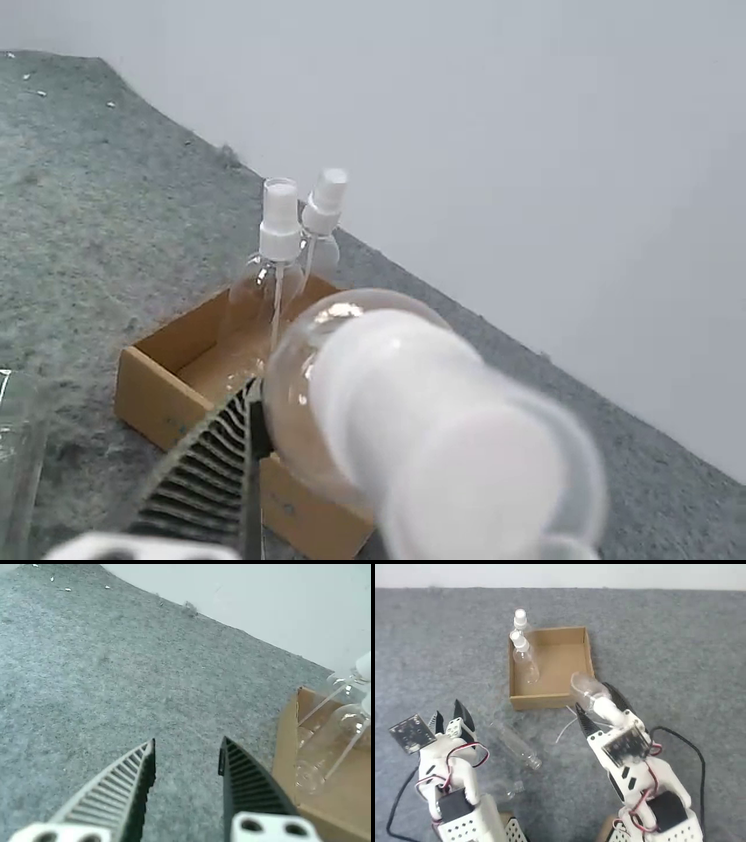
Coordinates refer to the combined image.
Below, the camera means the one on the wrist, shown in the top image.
Tell me which of the bare white wall near (525, 116) and the spot at pixel (200, 400) sits nearer to the lens. Tell me briefly.
The spot at pixel (200, 400) is closer to the camera.
Checking: how far is the spot at pixel (19, 339) from the bare white wall near (525, 116)? Tell me briefly.
Around 0.405 metres, point to point.
Does the spot at pixel (659, 87) appear closer to the camera than the spot at pixel (19, 339) in this picture? Return a boolean.
false
Compute the depth of the spot at pixel (352, 39) in camera coordinates. Tell me briefly.
Its depth is about 0.497 metres.
Looking at this photo, what's the depth of the spot at pixel (709, 434)? Tell me briefly.
It's 0.463 metres away.
Say the depth of the spot at pixel (78, 504). Tell me briefly.
Estimated at 0.258 metres.
